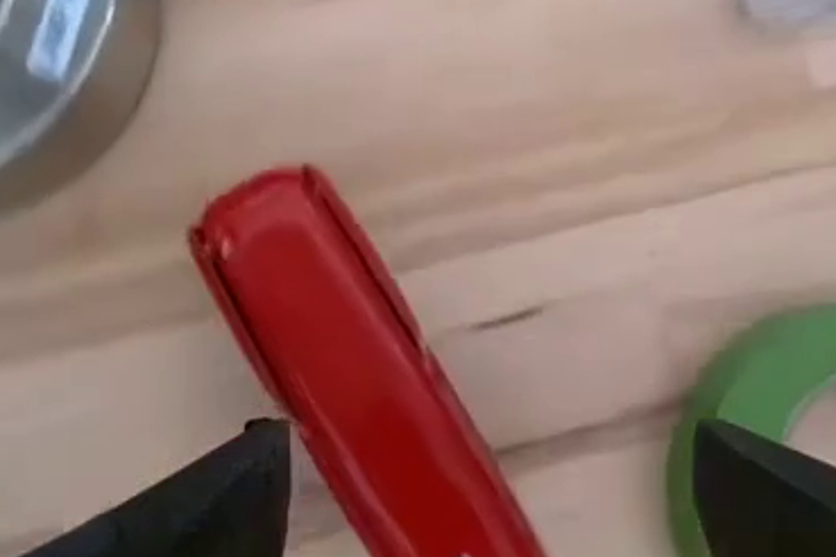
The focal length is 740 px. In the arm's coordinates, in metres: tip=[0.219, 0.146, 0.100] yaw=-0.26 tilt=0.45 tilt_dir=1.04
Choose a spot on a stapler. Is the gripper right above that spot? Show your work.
Stapler: at (384, 460)
Going straight down, the gripper lands at: (443, 436)
Error right in the image: about -0.014 m
Error up in the image: about -0.006 m
Image right, in the arm's axes = (cos(yaw), sin(yaw)) = (cos(-0.26), sin(-0.26)) = (0.966, -0.257)
Image up, in the arm's axes = (-sin(yaw), cos(yaw)) = (0.257, 0.966)
Move = error right * image right + error up * image up = -0.014 * (0.966, -0.257) + (-0.006) * (0.257, 0.966) = (-0.015, -0.002) m
New position = tip + move = (0.219, 0.146) + (-0.015, -0.002) = (0.204, 0.144) m
Distance to move = sqrt((-0.015)^2 + (-0.002)^2) = 0.015 m
Lined up (within 0.02 m)? 0.015 < 0.02, so yes
